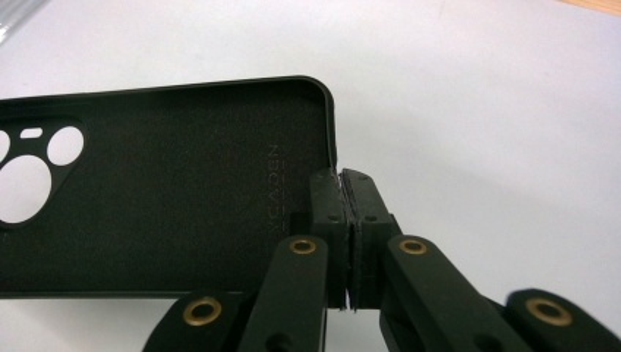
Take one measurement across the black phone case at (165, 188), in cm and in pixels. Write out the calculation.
Actual span ≈ 6.6 cm
Edges: (159, 88), (173, 294)
Span in pixels = √((173 - 159)² + (294 - 88)²) = 206 px
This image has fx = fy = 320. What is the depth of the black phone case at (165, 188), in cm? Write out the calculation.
Depth = focal length × actual span / span in pixels = 320 × 6.6 / 206 = 10.3 cm
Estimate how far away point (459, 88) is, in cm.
21.4
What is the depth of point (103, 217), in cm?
10.4
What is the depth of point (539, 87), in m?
0.210
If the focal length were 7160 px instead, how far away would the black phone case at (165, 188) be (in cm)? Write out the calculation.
Depth = focal length × actual span / span in pixels = 7160 × 6.6 / 206 = 229.4 cm
